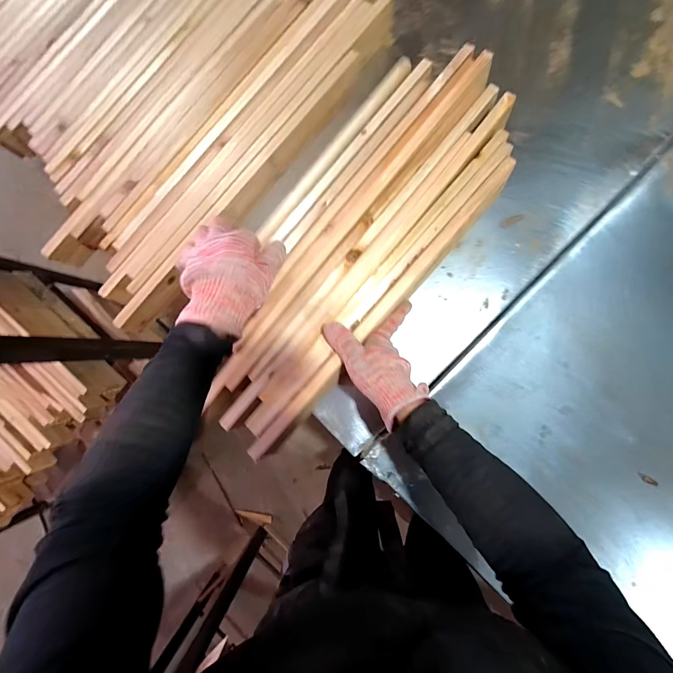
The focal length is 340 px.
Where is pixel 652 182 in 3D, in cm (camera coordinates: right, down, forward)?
(44.3, -21.6, 47.5)

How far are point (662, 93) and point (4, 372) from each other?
1.25 metres

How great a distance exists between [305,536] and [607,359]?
0.54 metres

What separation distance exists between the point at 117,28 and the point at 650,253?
836mm

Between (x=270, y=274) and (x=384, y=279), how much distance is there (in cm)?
14.6

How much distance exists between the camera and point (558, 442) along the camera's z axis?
465 mm

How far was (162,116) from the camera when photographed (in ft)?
1.58

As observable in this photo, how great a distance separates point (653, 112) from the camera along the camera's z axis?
478 millimetres

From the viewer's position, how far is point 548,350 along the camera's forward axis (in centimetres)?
46.9

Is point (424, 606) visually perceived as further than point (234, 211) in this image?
No

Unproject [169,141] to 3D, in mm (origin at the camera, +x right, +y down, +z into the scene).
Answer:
(-236, -277, 480)

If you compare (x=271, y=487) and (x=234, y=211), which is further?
(x=271, y=487)

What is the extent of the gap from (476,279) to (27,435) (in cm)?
91.4

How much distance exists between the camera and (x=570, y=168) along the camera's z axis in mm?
490

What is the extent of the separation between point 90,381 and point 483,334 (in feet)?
2.58

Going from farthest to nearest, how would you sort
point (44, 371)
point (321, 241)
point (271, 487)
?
point (271, 487)
point (44, 371)
point (321, 241)

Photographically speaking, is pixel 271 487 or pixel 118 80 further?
pixel 271 487

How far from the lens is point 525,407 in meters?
0.47

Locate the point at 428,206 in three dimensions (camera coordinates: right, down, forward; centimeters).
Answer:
(11.8, -16.7, 43.4)

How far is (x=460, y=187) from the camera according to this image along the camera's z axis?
43.2 centimetres

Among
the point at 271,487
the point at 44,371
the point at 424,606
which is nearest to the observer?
the point at 424,606

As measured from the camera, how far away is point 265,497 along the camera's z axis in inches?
48.94

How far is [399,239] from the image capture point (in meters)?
0.43
